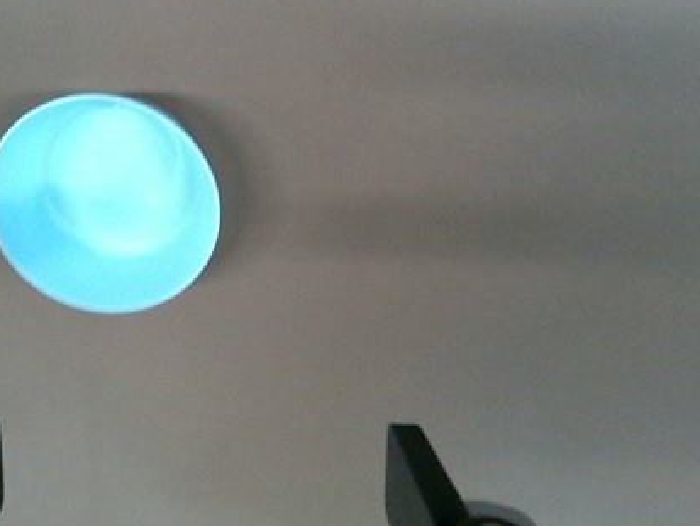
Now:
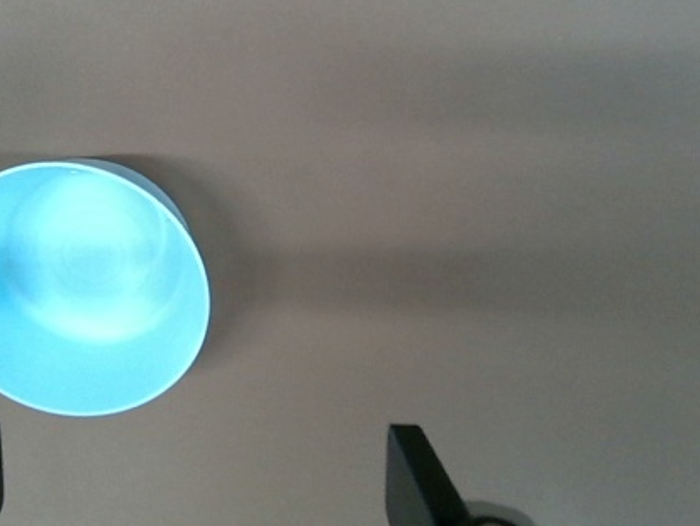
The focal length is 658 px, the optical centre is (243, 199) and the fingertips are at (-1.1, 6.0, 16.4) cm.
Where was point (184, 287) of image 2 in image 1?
[198, 207]
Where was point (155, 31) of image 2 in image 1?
out of view
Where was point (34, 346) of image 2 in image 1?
[70, 254]
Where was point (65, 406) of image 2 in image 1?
[97, 301]
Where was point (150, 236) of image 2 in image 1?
[170, 163]
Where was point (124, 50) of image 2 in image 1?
[151, 2]
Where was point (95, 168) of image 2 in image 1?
[126, 101]
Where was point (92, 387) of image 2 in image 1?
[119, 287]
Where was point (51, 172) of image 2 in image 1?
[87, 105]
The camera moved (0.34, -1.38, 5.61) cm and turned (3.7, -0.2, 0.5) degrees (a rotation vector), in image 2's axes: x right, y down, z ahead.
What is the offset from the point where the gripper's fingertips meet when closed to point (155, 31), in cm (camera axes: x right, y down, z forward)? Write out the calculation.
In image 1: out of view, so can't triangulate
Estimated depth ≈ 28.0 cm
Right of the camera = (x − centre x) × depth ÷ focal length = (155 − 243) × 28.0 ÷ 658 = -3.7 cm
Down from the camera = (y − centre y) × depth ÷ focal length = (31 − 199) × 28.0 ÷ 658 = -7.1 cm
Offset = (right, down, depth) − fingertips = (-3.7, -7.1, 28.0) − (-1.1, 6.0, 16.4) = (-2.6, -13.1, 11.6) cm
Between the fingers? no
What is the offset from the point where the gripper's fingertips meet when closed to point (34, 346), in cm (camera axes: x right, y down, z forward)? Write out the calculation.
In image 1: (70, 254)
Lens distortion: small
Corrected for the turn = (70, 254) rotated by (-3.7, 0.2, -0.5) degrees = (72, 299)
Shift in y = 299 − 346 = -47 px
Pixels from centre = 299 − 199 = 100 px
Depth = (focal length × move down − pixels from centre × move ahead) ÷ shift = (658 × (-1.38) − 100 × 5.61) ÷ (-47) = (-908.04 − 561) ÷ (-47) = -1469.04 ÷ (-47) = 31.3 cm
Right of the camera = (x − centre x) × depth ÷ focal length = (34 − 243) × 31.3 ÷ 658 = -9.9 cm
Down from the camera = (y − centre y) × depth ÷ focal length = (346 − 199) × 31.3 ÷ 658 = 7.0 cm
Offset = (right, down, depth) − fingertips = (-9.9, 7.0, 31.3) − (-1.1, 6.0, 16.4) = (-8.8, 1.0, 14.9) cm
Between the fingers? no
